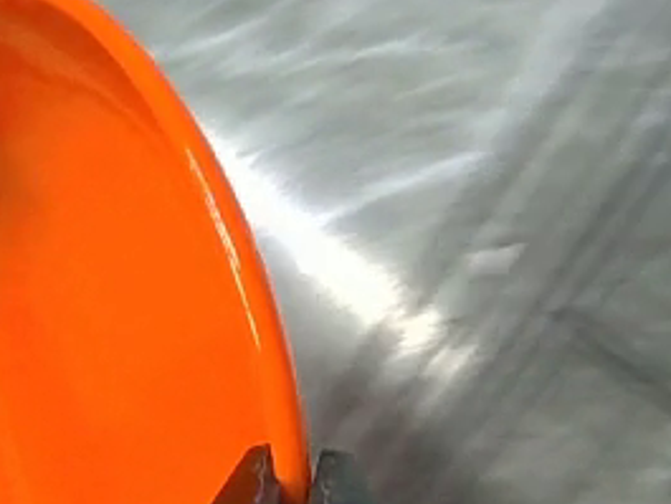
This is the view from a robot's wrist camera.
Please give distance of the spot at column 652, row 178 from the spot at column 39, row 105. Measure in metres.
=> around 0.253 meters
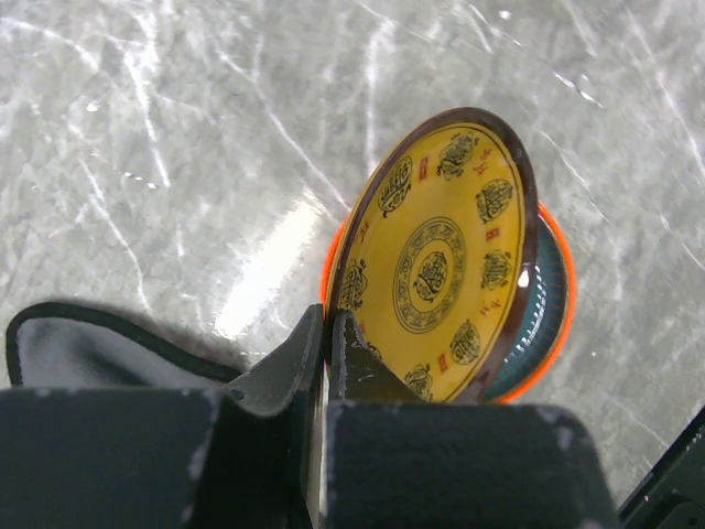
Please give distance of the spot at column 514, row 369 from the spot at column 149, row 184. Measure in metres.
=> around 0.255 meters
